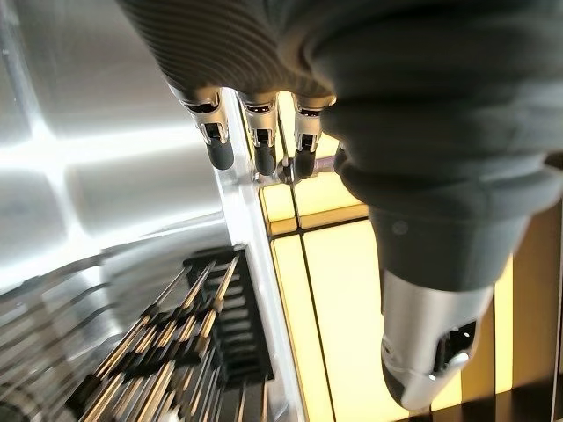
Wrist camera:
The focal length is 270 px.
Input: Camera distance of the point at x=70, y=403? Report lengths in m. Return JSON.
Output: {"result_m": 0.157}
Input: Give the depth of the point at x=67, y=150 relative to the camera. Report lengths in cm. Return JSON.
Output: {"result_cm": 34.4}
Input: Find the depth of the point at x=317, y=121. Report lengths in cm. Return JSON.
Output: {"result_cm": 14.5}
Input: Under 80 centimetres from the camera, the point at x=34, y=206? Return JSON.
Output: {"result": true}
